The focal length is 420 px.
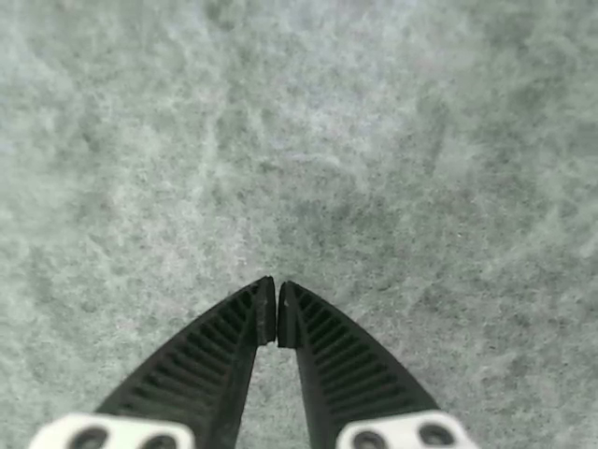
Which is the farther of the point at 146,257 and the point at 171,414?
the point at 146,257

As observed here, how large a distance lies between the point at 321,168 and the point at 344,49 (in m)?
0.034

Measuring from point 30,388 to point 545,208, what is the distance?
181 millimetres

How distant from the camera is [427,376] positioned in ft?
0.486

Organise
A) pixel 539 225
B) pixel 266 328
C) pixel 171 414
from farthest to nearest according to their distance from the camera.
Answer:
pixel 539 225 → pixel 266 328 → pixel 171 414

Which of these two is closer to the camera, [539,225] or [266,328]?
[266,328]

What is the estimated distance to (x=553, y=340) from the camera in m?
0.145

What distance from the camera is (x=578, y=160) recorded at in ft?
0.425

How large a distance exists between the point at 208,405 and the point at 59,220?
0.082m

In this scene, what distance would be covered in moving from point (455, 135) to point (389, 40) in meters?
0.034

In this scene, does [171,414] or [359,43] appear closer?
[171,414]

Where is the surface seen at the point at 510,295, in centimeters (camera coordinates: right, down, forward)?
(7.1, 2.5, 14.1)

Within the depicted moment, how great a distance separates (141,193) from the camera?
13.0cm

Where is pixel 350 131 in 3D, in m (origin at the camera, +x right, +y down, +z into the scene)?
(0.017, -0.027, 0.126)

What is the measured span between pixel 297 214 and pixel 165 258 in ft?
0.146

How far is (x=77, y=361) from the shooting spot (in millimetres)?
144

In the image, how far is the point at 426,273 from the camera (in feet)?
0.453

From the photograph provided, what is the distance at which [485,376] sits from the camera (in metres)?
0.148

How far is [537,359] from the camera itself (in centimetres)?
14.7

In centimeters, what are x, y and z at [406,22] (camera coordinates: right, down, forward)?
(3.1, -5.5, 11.8)

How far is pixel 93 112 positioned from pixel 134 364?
0.083 metres

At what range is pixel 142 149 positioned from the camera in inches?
4.96

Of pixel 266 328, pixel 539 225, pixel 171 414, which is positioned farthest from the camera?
pixel 539 225
